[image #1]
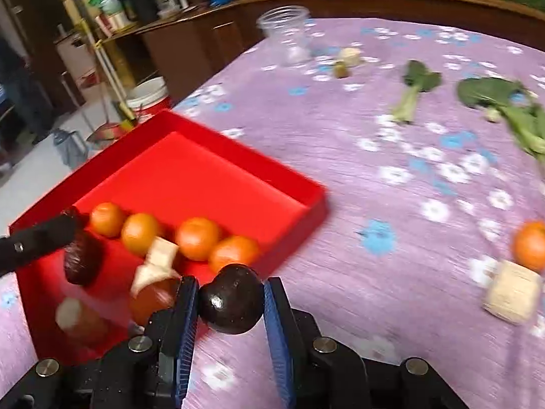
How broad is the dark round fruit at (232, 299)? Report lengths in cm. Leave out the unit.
2.7
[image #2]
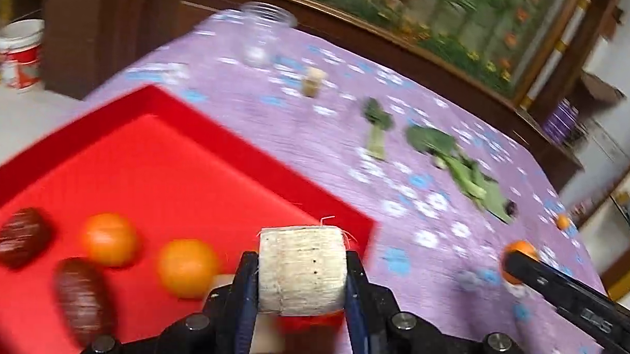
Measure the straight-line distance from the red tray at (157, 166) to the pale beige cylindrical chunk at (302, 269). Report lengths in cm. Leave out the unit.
17.8
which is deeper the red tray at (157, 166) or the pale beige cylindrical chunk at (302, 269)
red tray
